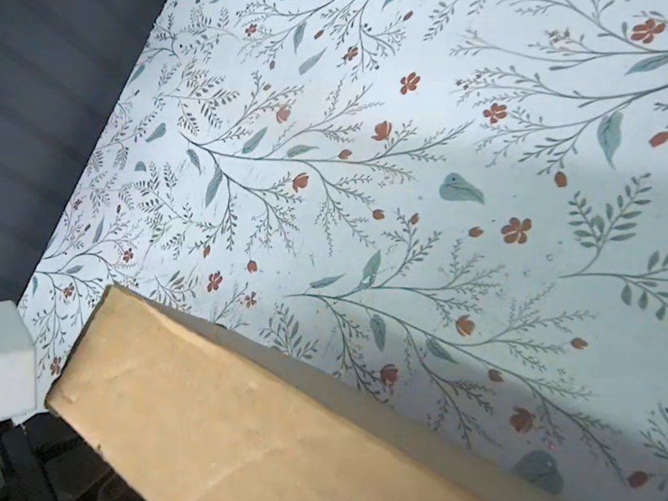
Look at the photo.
From the camera's viewpoint, the closer of the spot at (653, 353) and the spot at (25, 257) is the spot at (653, 353).
Between the spot at (54, 71) and the spot at (272, 218), the one that lies farther from the camera is the spot at (54, 71).
Between the spot at (96, 260) and the spot at (158, 342), the one lying at greater depth is the spot at (96, 260).
Straight-line distance, the spot at (653, 353) to the spot at (25, 257): 0.63 m.
In camera coordinates, the spot at (382, 153) has a depth of 0.41 m.
